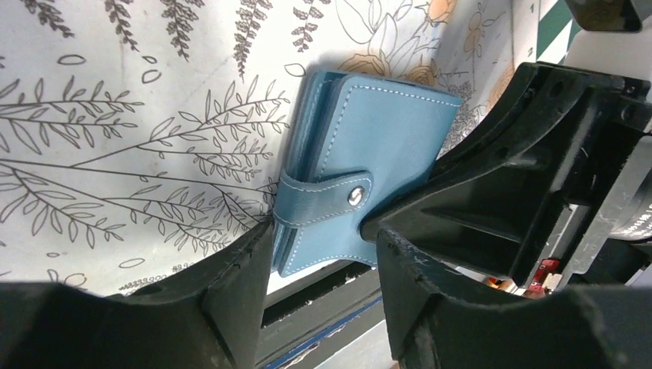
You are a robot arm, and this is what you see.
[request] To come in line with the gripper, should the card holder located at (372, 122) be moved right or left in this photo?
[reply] Left
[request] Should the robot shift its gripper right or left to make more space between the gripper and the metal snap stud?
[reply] Left
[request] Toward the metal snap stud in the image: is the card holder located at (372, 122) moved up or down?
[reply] Down
